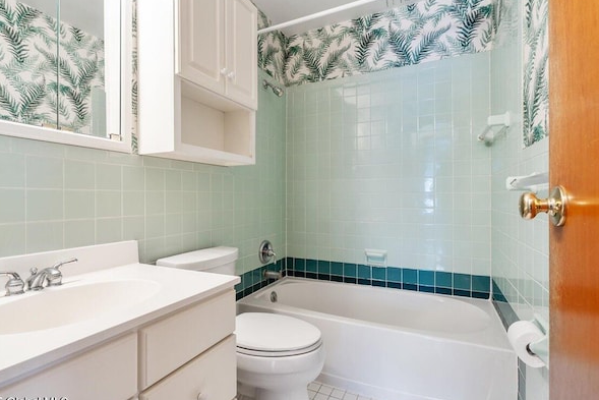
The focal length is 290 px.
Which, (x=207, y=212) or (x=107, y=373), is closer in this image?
(x=107, y=373)

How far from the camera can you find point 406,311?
2078mm

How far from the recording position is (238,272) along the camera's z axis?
1920mm

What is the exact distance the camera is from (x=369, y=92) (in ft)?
7.43

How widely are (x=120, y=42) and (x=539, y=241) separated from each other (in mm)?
1758

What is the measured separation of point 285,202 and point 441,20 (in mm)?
1758

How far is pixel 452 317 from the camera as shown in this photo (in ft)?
6.34

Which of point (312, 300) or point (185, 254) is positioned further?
point (312, 300)

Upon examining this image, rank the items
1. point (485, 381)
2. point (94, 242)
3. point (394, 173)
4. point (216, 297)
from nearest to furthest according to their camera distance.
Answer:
point (216, 297) → point (94, 242) → point (485, 381) → point (394, 173)

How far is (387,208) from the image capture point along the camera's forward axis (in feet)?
7.24

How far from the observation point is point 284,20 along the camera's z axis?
7.59 feet

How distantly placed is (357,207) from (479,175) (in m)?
0.85

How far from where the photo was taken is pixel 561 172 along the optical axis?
0.48m

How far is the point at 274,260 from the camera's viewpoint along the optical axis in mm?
2253

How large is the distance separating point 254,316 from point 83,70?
137 cm

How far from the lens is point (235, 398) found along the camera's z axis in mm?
963

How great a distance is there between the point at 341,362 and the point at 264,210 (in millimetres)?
1158

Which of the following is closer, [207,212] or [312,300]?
[207,212]

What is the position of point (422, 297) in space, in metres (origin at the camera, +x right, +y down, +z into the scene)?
(0.86, 0.69, 2.03)

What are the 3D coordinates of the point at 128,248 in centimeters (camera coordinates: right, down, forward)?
(-72, 21, 117)

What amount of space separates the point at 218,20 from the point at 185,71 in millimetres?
358

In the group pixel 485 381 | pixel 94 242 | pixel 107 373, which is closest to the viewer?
pixel 107 373

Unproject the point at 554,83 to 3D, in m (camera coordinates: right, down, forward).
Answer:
(0.44, -0.20, 0.52)
